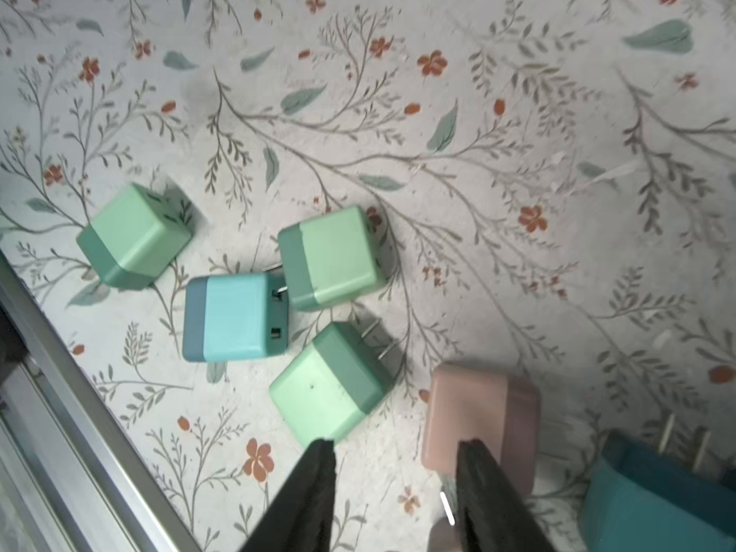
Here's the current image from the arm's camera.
Q: Please identify which of pixel (225, 28) and the plugs near (330, 257) is nearest the camera.
A: the plugs near (330, 257)
Q: I need to know: is pixel (306, 245) over 110 millimetres from the camera? Answer yes or no.
A: yes
Q: Can you tell if pixel (335, 181) is more than 500 millimetres away from the camera? Answer yes or no.
A: no
